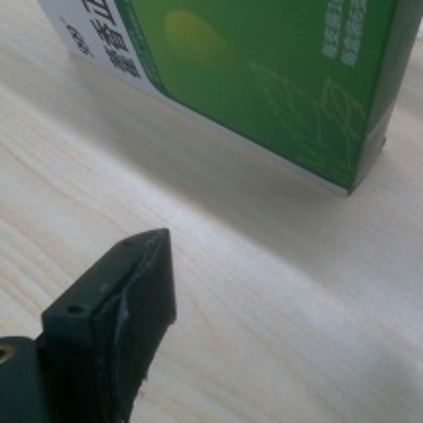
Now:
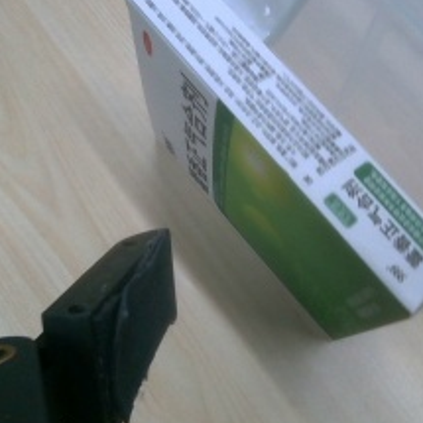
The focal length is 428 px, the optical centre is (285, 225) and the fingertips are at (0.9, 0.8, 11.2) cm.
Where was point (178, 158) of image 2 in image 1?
[97, 59]
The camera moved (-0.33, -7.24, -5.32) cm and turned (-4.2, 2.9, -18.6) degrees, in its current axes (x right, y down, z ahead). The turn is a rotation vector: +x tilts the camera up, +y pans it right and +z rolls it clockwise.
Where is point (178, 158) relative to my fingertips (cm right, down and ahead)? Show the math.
Same point in image 1: (97, 59)
Lens distortion: small
Corrected for the turn = (97, 59) rotated by (4.2, -2.9, 18.6) degrees = (136, -40)
Disparity in y = -40 - 158 = -198 px
Pixels from centre = -40 - 225 = -265 px
Depth = (focal length * move down - pixels from centre * move ahead) / disparity = (428 * (-7.24) - (-265) * (-5.32)) / (-198) = (-3098.72 - 1409.8) / (-198) = -4508.52 / (-198) = 22.8 cm
Right of the camera = (x - centre x) * depth / focal length = (178 - 285) * 22.8 / 428 = -5.7 cm
Down from the camera = (y - centre y) * depth / focal length = (158 - 225) * 22.8 / 428 = -3.6 cm
Offset = (right, down, depth) - fingertips = (-5.7, -3.6, 22.8) - (0.9, 0.8, 11.2) = (-6.6, -4.4, 11.6) cm
Would the fingertips close on that exact spot? no
